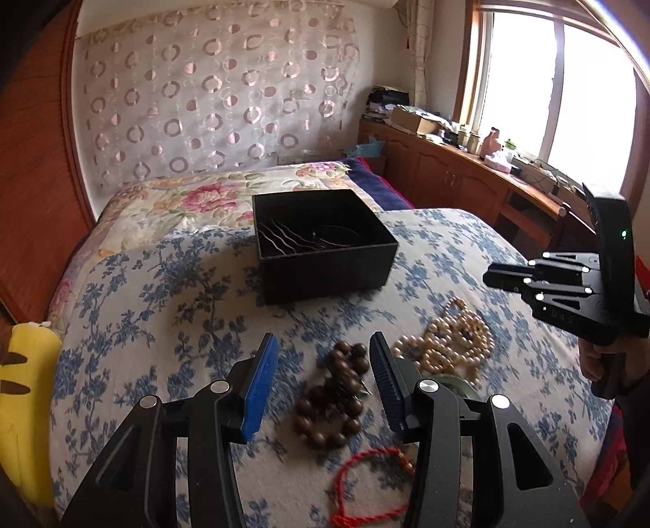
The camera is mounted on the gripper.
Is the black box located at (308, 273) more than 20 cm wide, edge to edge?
No
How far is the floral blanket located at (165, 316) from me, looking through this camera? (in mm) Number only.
210
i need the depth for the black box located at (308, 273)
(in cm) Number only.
21.8
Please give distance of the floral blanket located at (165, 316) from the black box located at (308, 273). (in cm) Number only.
14.9
